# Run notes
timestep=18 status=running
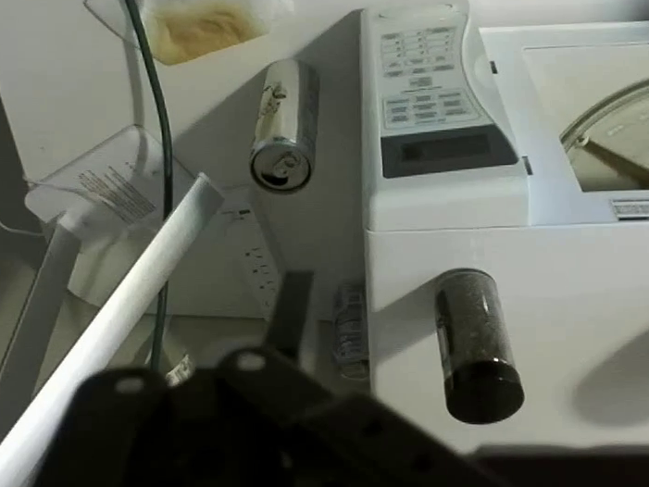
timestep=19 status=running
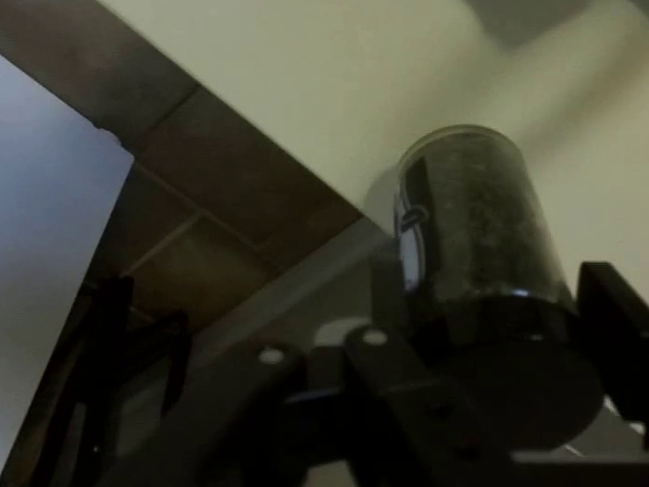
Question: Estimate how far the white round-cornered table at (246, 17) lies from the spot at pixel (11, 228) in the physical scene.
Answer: 0.719 m

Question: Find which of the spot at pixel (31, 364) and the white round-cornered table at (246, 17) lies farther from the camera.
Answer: the spot at pixel (31, 364)

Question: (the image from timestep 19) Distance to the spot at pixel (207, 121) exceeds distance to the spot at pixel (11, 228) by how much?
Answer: 0.226 m

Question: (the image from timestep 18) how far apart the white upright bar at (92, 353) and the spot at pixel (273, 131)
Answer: 0.234 m

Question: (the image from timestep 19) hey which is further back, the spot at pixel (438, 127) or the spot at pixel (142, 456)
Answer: the spot at pixel (438, 127)

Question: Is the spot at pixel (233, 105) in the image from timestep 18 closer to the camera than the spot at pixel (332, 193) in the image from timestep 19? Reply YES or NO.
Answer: YES

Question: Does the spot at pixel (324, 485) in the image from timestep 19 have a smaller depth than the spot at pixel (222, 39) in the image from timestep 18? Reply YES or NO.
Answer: NO

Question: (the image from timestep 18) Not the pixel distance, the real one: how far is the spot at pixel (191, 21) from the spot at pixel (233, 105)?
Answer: 0.095 m

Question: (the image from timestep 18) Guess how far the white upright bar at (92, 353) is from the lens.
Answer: 0.560 m

